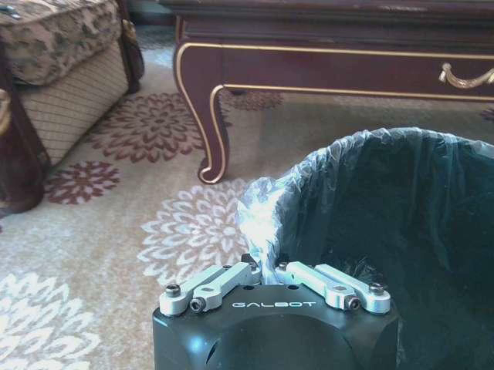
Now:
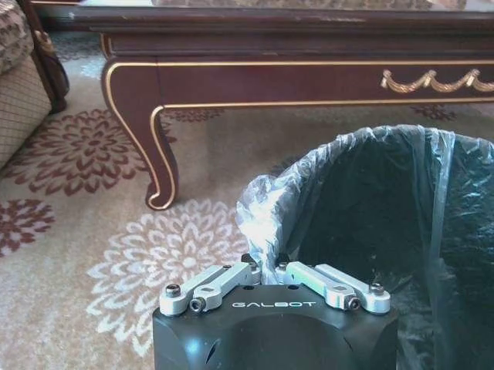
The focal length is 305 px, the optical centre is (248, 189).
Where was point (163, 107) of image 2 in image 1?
[223, 86]
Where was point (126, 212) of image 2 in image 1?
[179, 181]
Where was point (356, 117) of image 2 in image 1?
[416, 119]
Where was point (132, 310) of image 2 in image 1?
[174, 262]
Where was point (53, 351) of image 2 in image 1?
[108, 283]
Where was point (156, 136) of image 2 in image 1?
[214, 112]
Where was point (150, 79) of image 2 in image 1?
[215, 59]
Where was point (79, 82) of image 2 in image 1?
[153, 69]
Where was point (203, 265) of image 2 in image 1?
[241, 235]
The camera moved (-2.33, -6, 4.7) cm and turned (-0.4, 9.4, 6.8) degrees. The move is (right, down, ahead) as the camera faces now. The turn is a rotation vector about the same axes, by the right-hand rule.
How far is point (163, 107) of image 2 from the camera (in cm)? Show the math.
In image 1: (223, 86)
Lens distortion: small
With the camera's turn undone = (223, 86) rotated by (0.4, -9.4, -6.8) degrees = (159, 87)
Disparity in y = 87 − 107 = -20 px
Pixels from centre = 87 − 189 = -102 px
Depth = (focal length × move down − pixels from centre × move ahead) / disparity = (305 × (-6) − (-102) × 4.7) / (-20) = (-1830 − (-479.4)) / (-20) = -1350.6 / (-20) = 67.5 cm
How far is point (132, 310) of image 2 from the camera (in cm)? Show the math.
In image 1: (174, 262)
Lens distortion: small
With the camera's turn undone = (174, 262) rotated by (0.4, -9.4, -6.8) degrees = (128, 275)
Disparity in y = 275 − 310 = -35 px
Pixels from centre = 275 − 189 = 86 px
Depth = (focal length × move down − pixels from centre × move ahead) / disparity = (305 × (-6) − 86 × 4.7) / (-35) = (-1830 − 404.2) / (-35) = -2234.2 / (-35) = 63.8 cm
